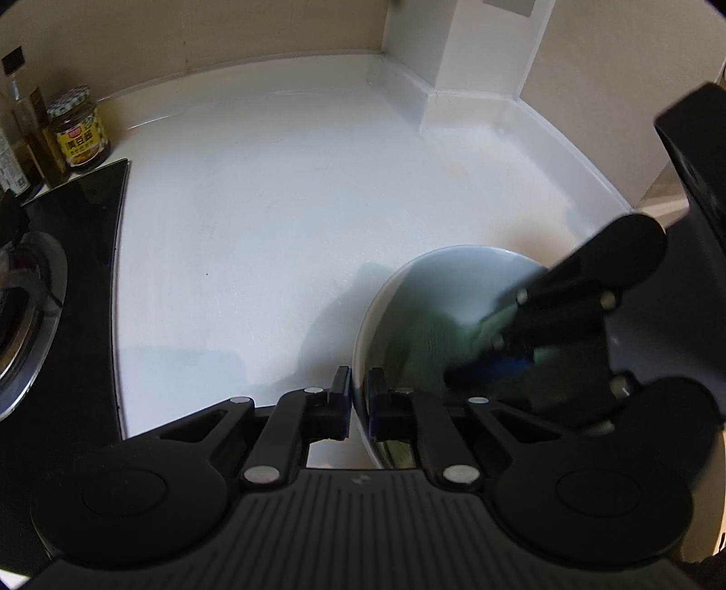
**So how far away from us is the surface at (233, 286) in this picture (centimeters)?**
about 24.6 cm

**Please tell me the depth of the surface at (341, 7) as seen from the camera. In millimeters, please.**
about 336 mm

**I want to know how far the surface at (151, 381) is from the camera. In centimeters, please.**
about 19.7 cm

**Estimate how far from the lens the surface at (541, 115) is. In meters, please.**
about 0.373 m

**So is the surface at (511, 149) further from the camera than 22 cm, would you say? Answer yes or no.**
yes

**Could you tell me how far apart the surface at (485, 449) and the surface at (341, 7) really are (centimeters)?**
about 51.0 cm

